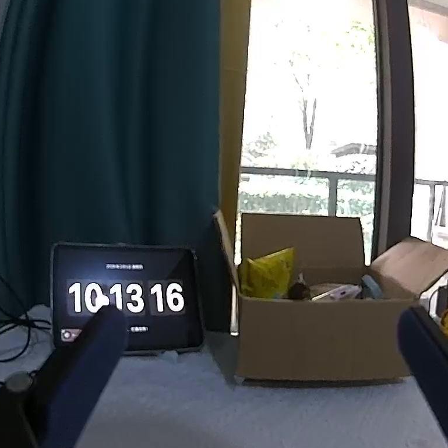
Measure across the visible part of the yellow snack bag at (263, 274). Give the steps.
True size ~ 10.4 cm
Edges: (237, 275), (293, 273)
Apparent size = sqrt((293 - 237)**2 + (275 - 273)**2) = 56 px
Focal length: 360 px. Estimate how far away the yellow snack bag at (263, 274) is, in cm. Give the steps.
Distance = focal length * true size / apparent size = 360 * 10.4 / 56 = 66.9 cm
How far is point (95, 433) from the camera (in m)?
0.311
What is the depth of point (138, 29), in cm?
54.3
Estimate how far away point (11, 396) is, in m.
0.064
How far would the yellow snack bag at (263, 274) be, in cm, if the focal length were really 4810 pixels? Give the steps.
Distance = focal length * true size / apparent size = 4810 * 10.4 / 56 = 893.3 cm
